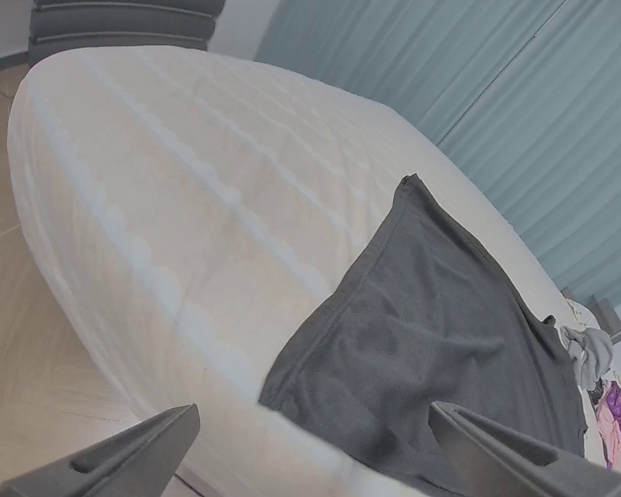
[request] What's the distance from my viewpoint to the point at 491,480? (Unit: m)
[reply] around 0.040 m
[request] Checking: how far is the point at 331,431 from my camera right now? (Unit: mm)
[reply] around 103 mm
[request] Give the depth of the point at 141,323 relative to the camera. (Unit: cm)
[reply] around 11.8 cm
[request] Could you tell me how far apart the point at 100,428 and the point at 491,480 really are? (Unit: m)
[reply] around 0.546 m
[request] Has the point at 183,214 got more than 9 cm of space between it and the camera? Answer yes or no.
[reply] yes
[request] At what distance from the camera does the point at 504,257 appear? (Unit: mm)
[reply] around 532 mm
